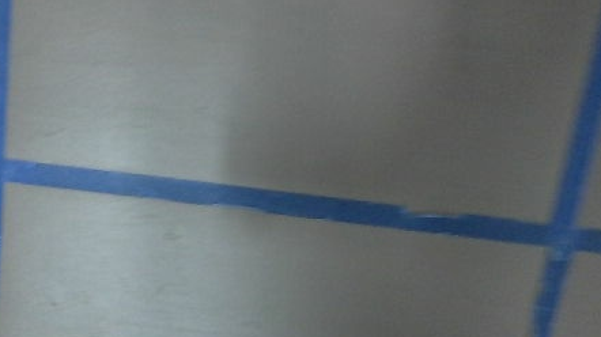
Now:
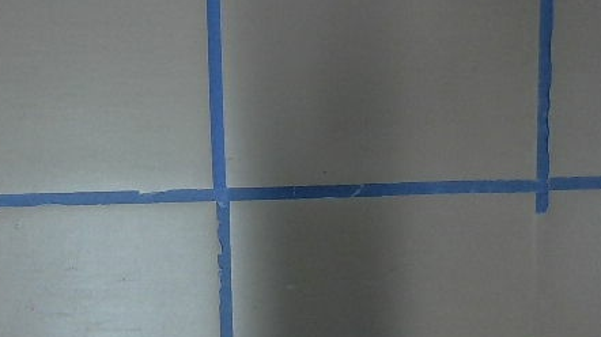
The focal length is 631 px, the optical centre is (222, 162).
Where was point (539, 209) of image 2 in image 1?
out of view
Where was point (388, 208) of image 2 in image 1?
out of view
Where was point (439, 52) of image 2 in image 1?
out of view
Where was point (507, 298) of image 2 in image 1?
out of view
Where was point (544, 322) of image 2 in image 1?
out of view
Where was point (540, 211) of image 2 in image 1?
out of view
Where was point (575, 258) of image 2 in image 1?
out of view
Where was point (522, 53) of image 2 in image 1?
out of view
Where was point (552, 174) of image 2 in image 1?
out of view
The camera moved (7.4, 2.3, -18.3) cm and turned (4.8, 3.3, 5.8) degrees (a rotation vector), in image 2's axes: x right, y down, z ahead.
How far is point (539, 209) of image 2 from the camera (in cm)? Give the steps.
Match in image 1: out of view, so can't triangulate
Depth by eye ≈ 47.6 cm
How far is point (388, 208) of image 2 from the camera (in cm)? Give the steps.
Match in image 1: out of view, so can't triangulate
Depth by eye ≈ 47.9 cm
